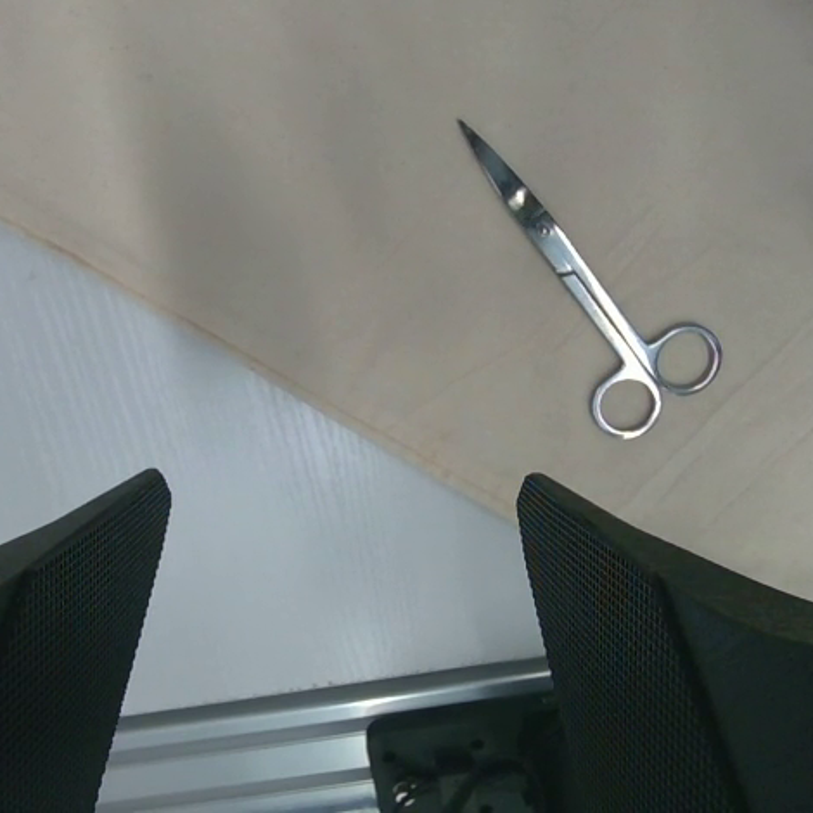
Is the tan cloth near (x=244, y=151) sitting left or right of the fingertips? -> Left.
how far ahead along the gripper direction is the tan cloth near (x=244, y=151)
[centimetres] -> Approx. 12.9 cm.
